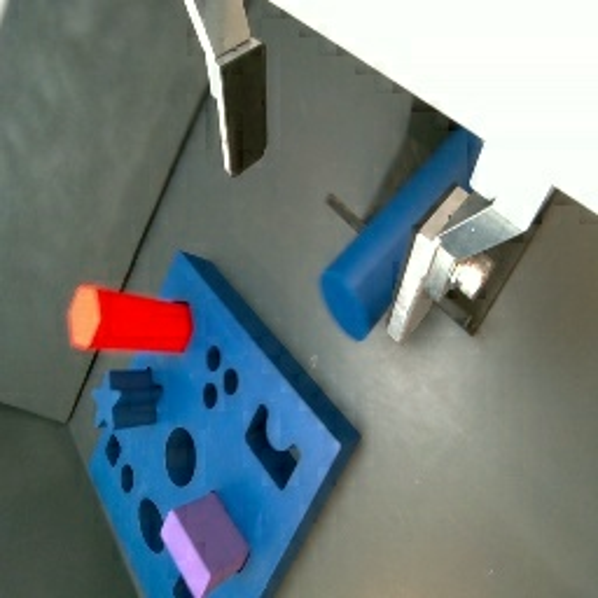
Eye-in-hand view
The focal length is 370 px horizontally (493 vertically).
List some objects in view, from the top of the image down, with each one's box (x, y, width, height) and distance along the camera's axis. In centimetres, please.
blue cylinder: [320, 128, 161, 213]; 20.8 cm
blue shape sorting board: [91, 252, 269, 346]; 32.8 cm
purple block: [161, 493, 89, 105]; 28.6 cm

